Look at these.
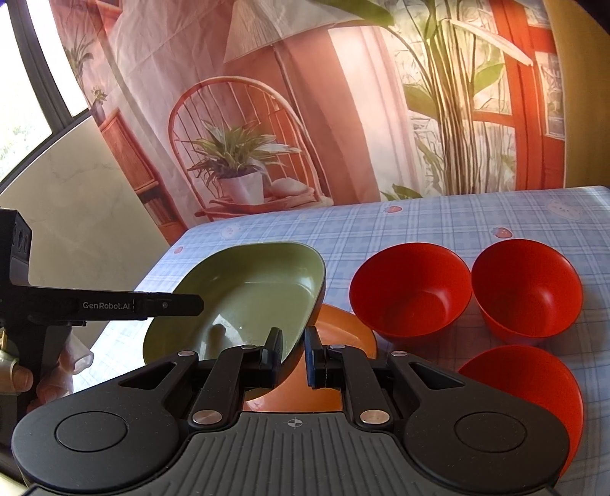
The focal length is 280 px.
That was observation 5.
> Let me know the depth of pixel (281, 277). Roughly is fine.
Around 0.21 metres
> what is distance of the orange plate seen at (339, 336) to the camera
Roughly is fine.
Around 0.27 metres
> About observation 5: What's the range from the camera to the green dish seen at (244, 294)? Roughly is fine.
Around 0.22 metres
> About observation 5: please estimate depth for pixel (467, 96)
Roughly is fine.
Around 0.34 metres
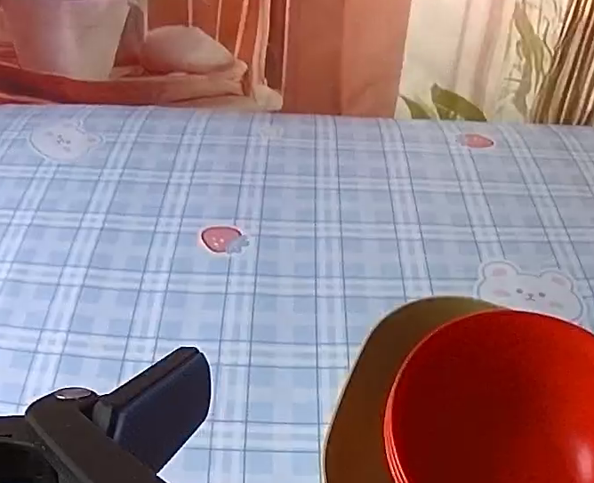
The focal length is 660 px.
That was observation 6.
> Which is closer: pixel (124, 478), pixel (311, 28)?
Pixel (124, 478)
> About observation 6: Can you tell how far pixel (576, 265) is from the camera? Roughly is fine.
Around 0.38 metres
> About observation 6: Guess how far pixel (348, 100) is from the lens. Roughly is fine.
Around 0.61 metres
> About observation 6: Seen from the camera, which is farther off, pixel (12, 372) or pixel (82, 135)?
Pixel (82, 135)
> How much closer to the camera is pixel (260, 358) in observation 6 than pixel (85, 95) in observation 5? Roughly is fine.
0.34 metres
